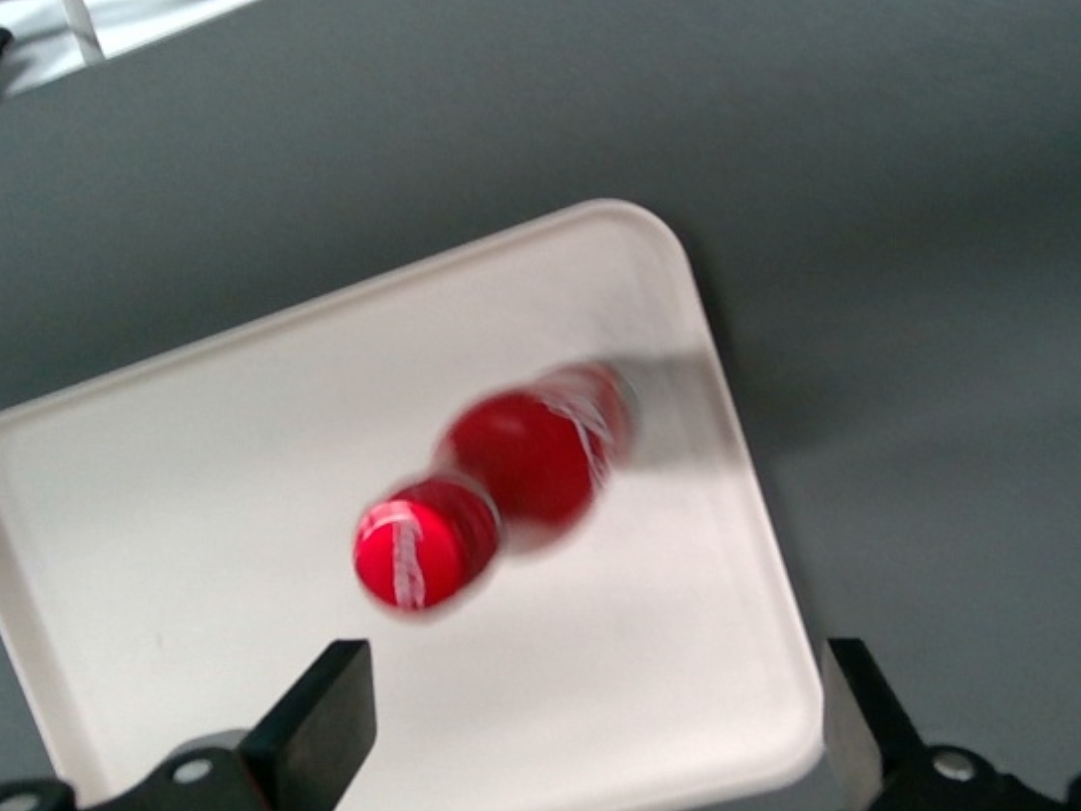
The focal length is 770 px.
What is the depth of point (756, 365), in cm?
32.7
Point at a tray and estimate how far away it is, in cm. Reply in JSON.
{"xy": [621, 677], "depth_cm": 34.9}
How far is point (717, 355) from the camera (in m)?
0.32
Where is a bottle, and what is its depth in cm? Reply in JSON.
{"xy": [520, 464], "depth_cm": 22.1}
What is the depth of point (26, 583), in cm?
37.7
